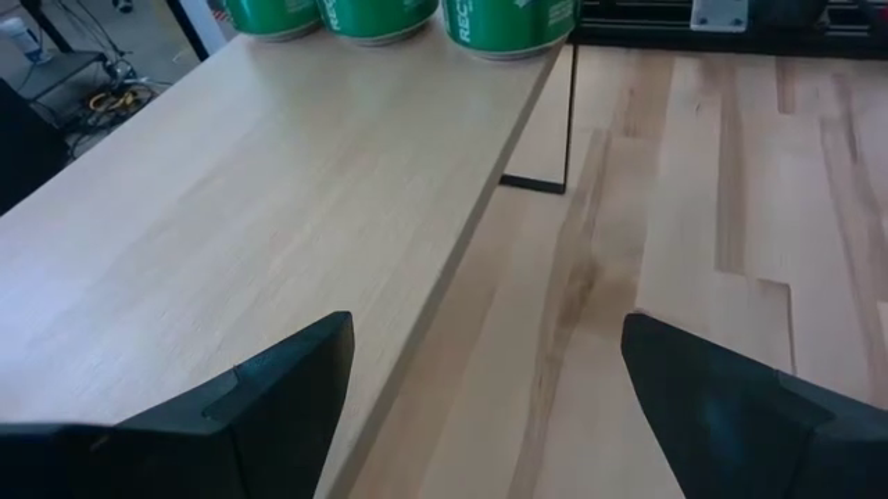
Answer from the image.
[request] If this photo were converted to a disparity image with closer points shown lighter, which would be darker, the thin black shelf leg at (552, 187) or the green can at (272, 20)?
A) the thin black shelf leg
B) the green can
[reply] A
[request] If the picture were mirrored horizontally, on which side of the green can at (272, 20) would the thin black shelf leg at (552, 187) show up, right or left?
A) left
B) right
[reply] A
[request] If the camera focused exactly on the thin black shelf leg at (552, 187), would the green can at (272, 20) be blurred because it lies behind the focus or in front of the focus?
A) in front of the focus
B) behind the focus
[reply] A
[request] Suppose the green can at (272, 20) gets towed away from the thin black shelf leg at (552, 187). Which side of the green can at (272, 20) is at the front, left or right?
A) left
B) right
[reply] A
